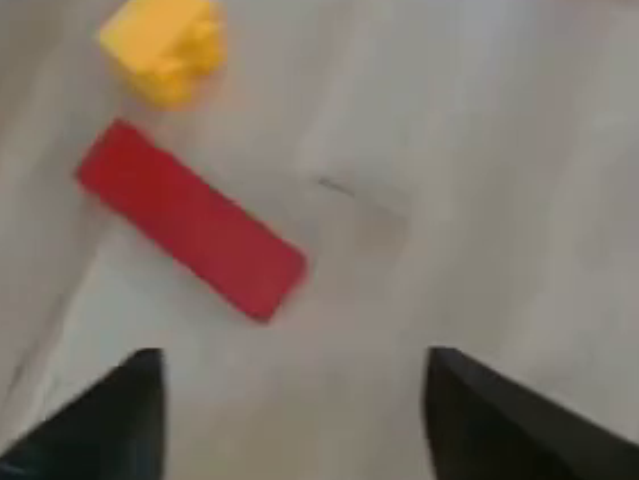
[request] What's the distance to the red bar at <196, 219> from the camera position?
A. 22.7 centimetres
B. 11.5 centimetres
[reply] A
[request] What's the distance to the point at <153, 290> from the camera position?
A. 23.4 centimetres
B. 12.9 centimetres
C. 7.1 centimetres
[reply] A
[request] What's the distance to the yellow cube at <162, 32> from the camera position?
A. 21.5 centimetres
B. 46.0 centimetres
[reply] A
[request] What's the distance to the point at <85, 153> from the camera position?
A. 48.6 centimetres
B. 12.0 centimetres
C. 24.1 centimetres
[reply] C
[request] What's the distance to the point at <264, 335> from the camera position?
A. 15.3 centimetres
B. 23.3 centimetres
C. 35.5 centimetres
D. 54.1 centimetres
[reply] B
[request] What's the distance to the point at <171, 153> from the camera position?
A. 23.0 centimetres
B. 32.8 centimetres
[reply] A
